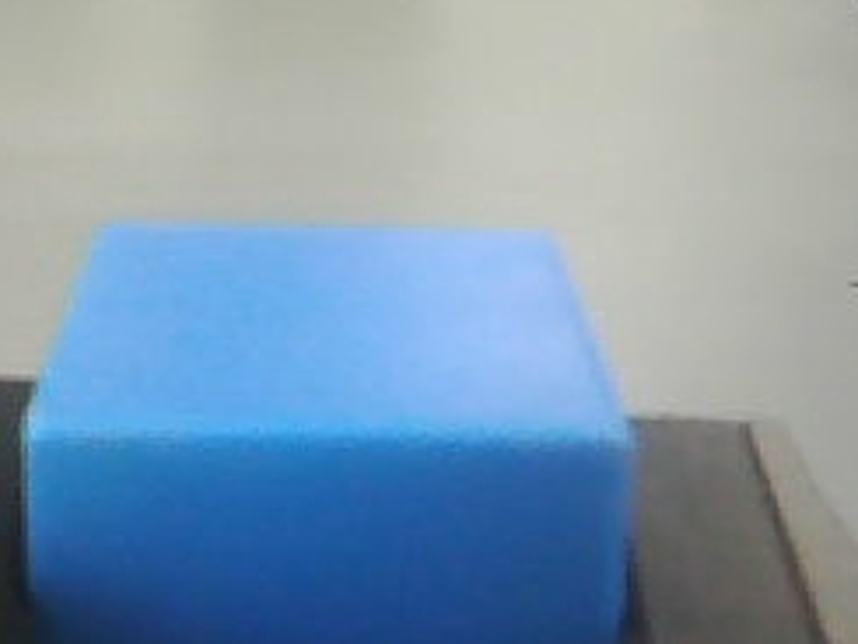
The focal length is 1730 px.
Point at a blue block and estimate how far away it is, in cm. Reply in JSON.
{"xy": [334, 453], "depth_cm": 9.0}
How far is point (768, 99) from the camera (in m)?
3.239
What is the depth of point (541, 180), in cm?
287.0
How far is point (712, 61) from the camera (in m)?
3.447
